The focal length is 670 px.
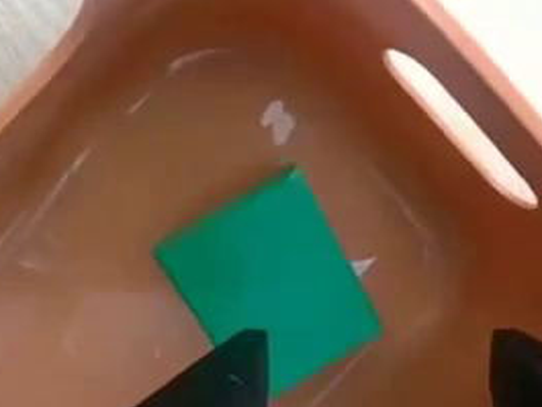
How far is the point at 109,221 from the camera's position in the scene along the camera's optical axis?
0.138 m

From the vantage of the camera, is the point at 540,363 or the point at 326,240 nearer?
the point at 540,363

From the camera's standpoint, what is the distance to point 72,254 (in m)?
0.139

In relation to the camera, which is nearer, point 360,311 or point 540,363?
point 540,363

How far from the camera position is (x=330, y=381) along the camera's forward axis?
15.0 centimetres

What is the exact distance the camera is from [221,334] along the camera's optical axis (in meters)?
0.139

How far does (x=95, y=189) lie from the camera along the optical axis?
136mm

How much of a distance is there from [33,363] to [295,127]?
74mm

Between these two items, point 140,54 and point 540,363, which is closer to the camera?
point 540,363

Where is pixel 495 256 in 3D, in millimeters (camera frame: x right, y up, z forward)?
(49, -11, 139)

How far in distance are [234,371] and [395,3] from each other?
0.171ft

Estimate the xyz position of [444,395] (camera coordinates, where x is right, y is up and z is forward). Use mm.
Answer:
(38, -42, 140)

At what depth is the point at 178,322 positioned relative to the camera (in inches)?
5.67

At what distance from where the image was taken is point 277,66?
13.4 cm

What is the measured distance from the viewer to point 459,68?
3.51 inches

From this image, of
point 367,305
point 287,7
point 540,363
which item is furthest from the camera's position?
point 367,305

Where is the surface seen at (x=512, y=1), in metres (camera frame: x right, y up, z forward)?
(0.051, 0.043, 0.138)

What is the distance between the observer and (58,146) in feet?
0.435

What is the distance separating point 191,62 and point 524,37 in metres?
0.071

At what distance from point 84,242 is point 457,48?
8.7 cm

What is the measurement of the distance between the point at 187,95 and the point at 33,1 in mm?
33

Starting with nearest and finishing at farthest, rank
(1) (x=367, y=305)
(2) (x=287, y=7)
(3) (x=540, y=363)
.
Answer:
(3) (x=540, y=363) → (2) (x=287, y=7) → (1) (x=367, y=305)

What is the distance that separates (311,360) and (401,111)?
0.184 ft
